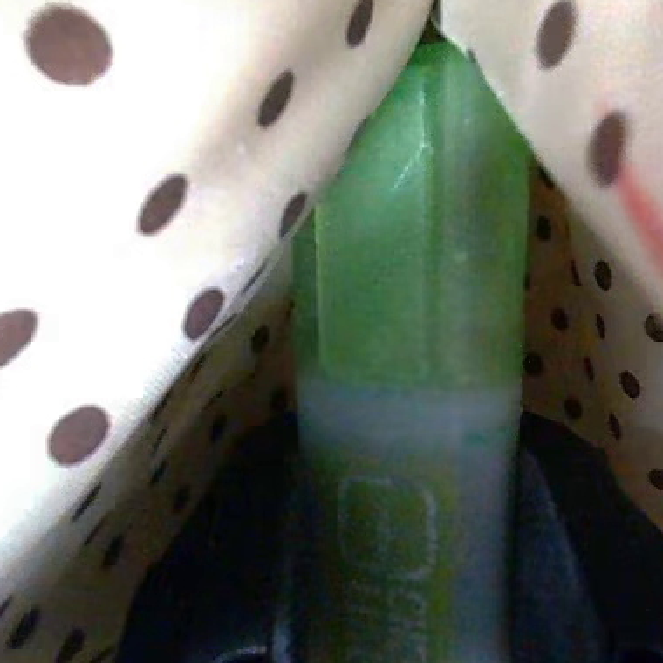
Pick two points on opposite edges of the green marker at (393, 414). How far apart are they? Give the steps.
Real size ≈ 2.6 cm
Opposite edges: (297, 410), (519, 420)
Size in the image = √((519 − 297)² + (420 − 410)²) = 222 px
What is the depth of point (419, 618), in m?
0.079
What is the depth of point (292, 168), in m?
0.064
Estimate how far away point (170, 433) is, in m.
0.077
